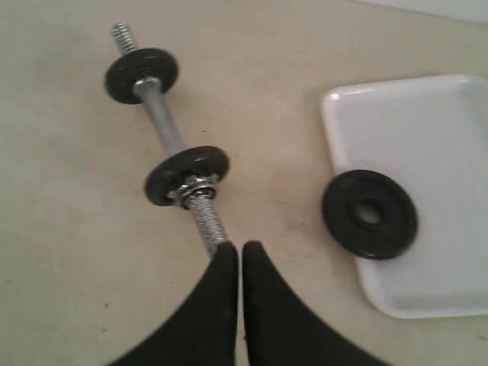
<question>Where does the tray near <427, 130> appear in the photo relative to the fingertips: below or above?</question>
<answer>Above</answer>
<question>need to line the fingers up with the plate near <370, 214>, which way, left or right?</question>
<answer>Right</answer>
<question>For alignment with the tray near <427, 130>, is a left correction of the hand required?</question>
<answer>No</answer>
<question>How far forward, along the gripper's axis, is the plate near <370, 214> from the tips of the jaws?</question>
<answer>Around 9.2 inches</answer>
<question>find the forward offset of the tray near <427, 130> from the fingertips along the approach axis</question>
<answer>Around 12.8 inches</answer>
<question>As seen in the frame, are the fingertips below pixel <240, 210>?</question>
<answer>Yes</answer>
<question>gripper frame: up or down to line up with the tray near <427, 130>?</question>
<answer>Down</answer>
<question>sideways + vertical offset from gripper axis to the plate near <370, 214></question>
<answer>Right 5.2 inches, down 4.1 inches</answer>
